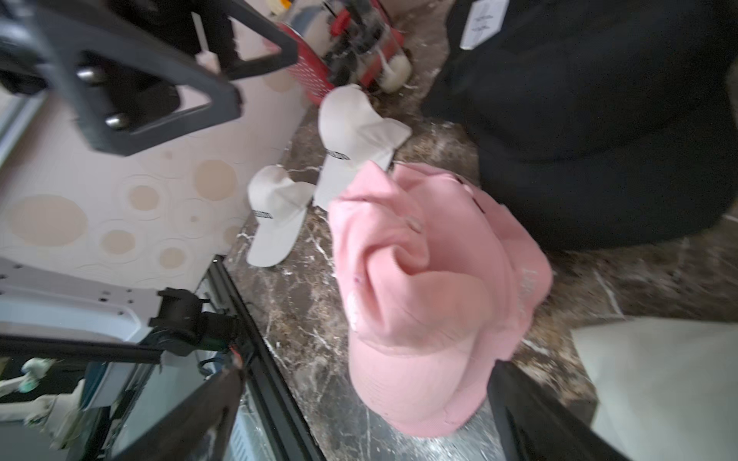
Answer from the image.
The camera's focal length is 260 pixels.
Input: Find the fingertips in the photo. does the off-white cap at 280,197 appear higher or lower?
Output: In the photo, the off-white cap at 280,197 appears higher than the fingertips.
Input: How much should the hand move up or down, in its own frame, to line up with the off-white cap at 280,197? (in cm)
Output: It's 7.9 cm down in the gripper's frame.
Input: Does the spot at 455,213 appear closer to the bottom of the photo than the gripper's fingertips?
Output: No.
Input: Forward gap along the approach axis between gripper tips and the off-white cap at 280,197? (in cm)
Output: The off-white cap at 280,197 is 39.3 cm ahead.
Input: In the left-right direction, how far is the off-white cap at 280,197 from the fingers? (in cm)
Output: It's 16.7 cm left.
